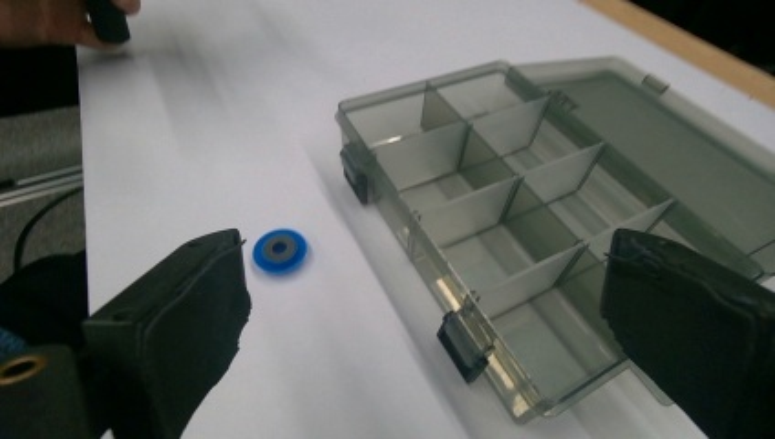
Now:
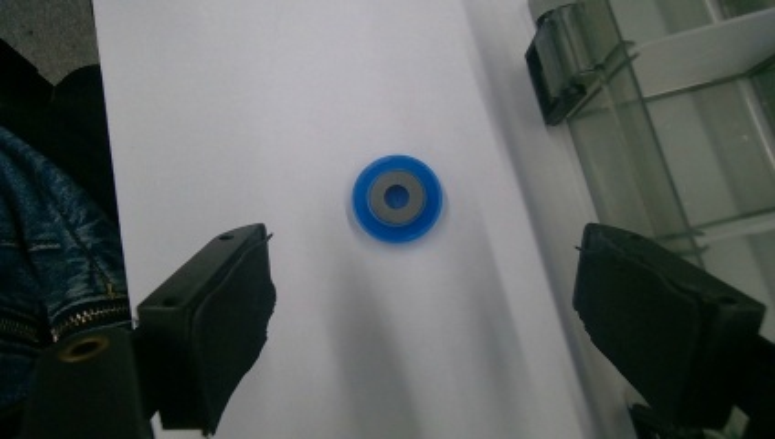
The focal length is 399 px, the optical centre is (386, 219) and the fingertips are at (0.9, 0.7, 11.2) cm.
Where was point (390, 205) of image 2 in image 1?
[276, 252]
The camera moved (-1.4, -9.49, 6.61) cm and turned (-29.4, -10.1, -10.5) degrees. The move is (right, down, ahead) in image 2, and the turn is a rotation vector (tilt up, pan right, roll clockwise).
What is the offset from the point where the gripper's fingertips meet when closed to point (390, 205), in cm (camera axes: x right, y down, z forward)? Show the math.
Same point in image 1: (276, 252)
Lens distortion: small
Without the rotation = (276, 252) rotated by (29.4, 10.1, 10.5) degrees = (358, 22)
Parallax in y = 22 - 205 = -183 px
Pixels from centre = 22 - 219 = -197 px
Depth = (focal length * move down - pixels from centre * move ahead) / parallax = (399 * (-9.49) - (-197) * 6.61) / (-183) = (-3786.51 - (-1302.17)) / (-183) = -2484.34 / (-183) = 13.6 cm
Right of the camera = (x - centre x) * depth / focal length = (390 - 386) * 13.6 / 399 = 0.1 cm
Down from the camera = (y - centre y) * depth / focal length = (205 - 219) * 13.6 / 399 = -0.5 cm
Offset = (right, down, depth) - fingertips = (0.1, -0.5, 13.6) - (0.9, 0.7, 11.2) = (-0.8, -1.2, 2.4) cm
Between the fingers? no
